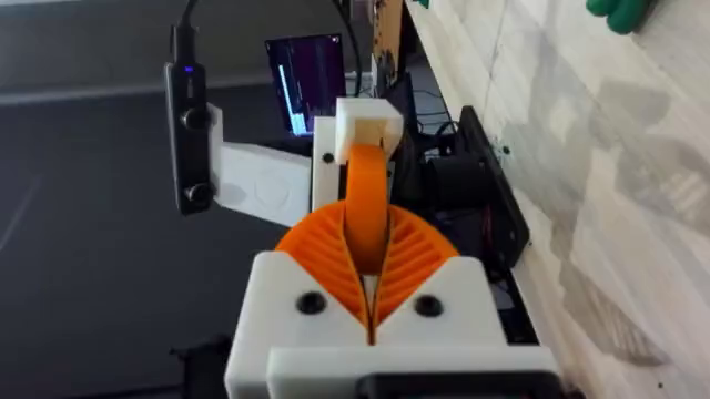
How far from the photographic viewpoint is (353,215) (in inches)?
7.07

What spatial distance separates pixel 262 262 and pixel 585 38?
0.870ft

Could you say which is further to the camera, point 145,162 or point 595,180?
point 145,162

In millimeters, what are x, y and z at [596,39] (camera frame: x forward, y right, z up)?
(267, 156, 102)

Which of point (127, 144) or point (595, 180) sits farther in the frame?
point (127, 144)

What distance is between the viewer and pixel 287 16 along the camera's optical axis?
3.430 metres

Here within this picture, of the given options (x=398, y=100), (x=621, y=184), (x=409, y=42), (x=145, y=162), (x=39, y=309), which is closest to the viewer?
(x=621, y=184)

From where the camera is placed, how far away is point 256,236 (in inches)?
108.87

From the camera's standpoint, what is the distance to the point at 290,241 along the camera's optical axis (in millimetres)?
168

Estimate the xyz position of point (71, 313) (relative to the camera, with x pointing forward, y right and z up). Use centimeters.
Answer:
(241.1, -171.5, -71.6)

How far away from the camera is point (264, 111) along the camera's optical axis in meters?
3.604

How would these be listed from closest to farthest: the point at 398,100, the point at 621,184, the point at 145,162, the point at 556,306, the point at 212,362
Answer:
the point at 621,184, the point at 556,306, the point at 398,100, the point at 212,362, the point at 145,162

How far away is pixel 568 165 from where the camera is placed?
12.34 inches

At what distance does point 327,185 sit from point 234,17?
11.852 ft

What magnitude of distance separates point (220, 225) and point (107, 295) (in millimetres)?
781

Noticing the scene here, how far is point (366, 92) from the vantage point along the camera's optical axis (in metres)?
2.421

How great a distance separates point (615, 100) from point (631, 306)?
0.132 metres

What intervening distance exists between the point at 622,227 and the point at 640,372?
9.3 cm

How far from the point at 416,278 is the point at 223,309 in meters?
2.495

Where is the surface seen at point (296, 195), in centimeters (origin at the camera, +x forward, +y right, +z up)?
(31.6, -4.9, -0.2)

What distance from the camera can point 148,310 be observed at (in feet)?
7.906

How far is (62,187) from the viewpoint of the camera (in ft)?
9.936

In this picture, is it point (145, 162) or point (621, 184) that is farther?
point (145, 162)
